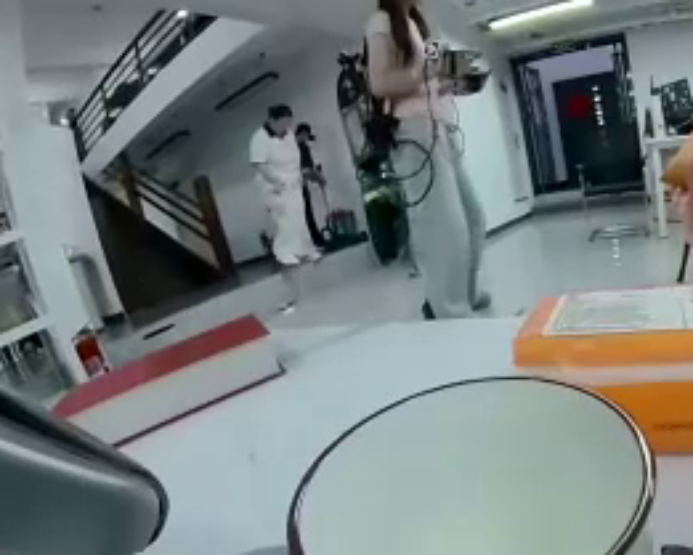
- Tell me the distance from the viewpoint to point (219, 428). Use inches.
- Around 14.7 inches.
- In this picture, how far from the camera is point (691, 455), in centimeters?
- Around 13.5 centimeters.
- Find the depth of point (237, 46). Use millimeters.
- Around 4160 millimeters.
